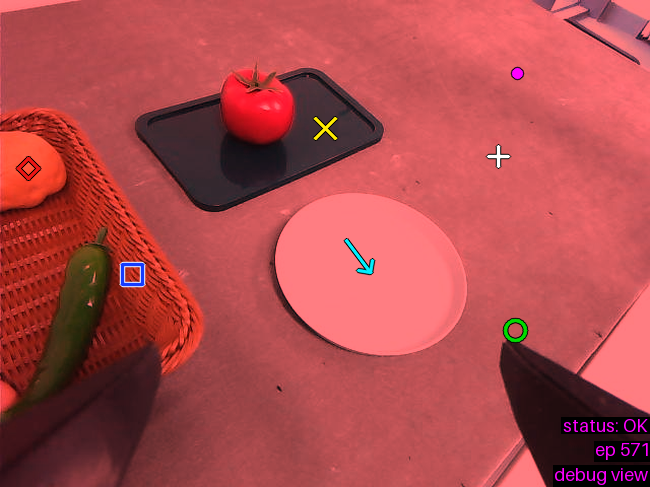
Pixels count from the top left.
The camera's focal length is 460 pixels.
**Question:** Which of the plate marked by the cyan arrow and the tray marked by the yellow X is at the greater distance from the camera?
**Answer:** Seen from the camera, of the plate marked by the cyan arrow and the tray marked by the yellow X the further one is the tray.

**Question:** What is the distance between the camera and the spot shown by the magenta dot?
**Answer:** The depth of the spot shown by the magenta dot is 771 mm.

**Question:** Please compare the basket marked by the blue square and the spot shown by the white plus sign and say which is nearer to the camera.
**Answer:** From the camera's viewpoint, the closer of the basket marked by the blue square and the spot shown by the white plus sign is the basket marked by the blue square.

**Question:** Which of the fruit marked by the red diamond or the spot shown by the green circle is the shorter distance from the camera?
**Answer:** Comparing the fruit marked by the red diamond and the spot shown by the green circle, the smaller distance from the camera belongs to the fruit marked by the red diamond.

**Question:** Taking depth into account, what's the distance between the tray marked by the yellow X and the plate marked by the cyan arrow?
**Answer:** The real-world distance between the tray marked by the yellow X and the plate marked by the cyan arrow is approximately 223 mm.

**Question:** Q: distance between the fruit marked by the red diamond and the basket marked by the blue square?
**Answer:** The fruit marked by the red diamond and the basket marked by the blue square are 128 mm apart.

